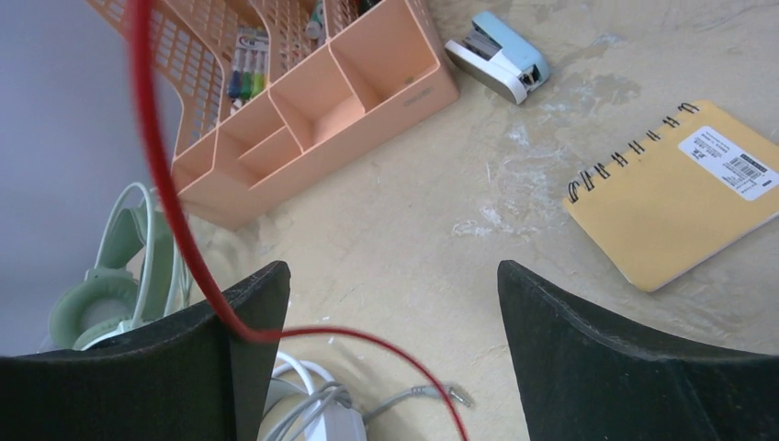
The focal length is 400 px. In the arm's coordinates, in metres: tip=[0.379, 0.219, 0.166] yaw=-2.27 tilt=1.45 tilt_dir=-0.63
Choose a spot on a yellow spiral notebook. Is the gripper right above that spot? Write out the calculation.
Yellow spiral notebook: at (683, 193)
Spot straight below the gripper: (522, 350)
Gap right in the image ≈ 0.113 m
Gap up in the image ≈ 0.073 m
Image right, in the arm's axes = (cos(yaw), sin(yaw)) = (cos(-2.27), sin(-2.27)) = (-0.644, -0.765)
Image up, in the arm's axes = (-sin(yaw), cos(yaw)) = (0.765, -0.644)
Move = gap right × image right + gap up × image up = 0.113 × (-0.644, -0.765) + 0.073 × (0.765, -0.644) = (-0.017, -0.133) m
New position = tip + move = (0.379, 0.219) + (-0.017, -0.133) = (0.362, 0.086) m
Length of the move = √((-0.017)² + (-0.133)²) = 0.134 m
Lined up (within 0.02 m)? 0.134 ≥ 0.02, so no
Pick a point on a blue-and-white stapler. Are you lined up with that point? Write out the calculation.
Blue-and-white stapler: at (493, 55)
Spot straight below the gripper: (522, 350)
Gap right in the image ≈ 0.026 m (measured parallel to the ground, though from here the point appears left of the landing spot)
Gap up in the image ≈ 0.243 m
Image right, in the arm's axes = (cos(yaw), sin(yaw)) = (cos(-2.27), sin(-2.27)) = (-0.644, -0.765)
Image up, in the arm's axes = (-sin(yaw), cos(yaw)) = (0.765, -0.644)
Move = gap right × image right + gap up × image up = 0.026 × (-0.644, -0.765) + 0.243 × (0.765, -0.644) = (0.169, -0.176) m
New position = tip + move = (0.379, 0.219) + (0.169, -0.176) = (0.548, 0.043) m
Length of the move = √(0.169² + (-0.176)²) = 0.244 m
Lined up (within 0.02 m)? 0.244 ≥ 0.02, so no
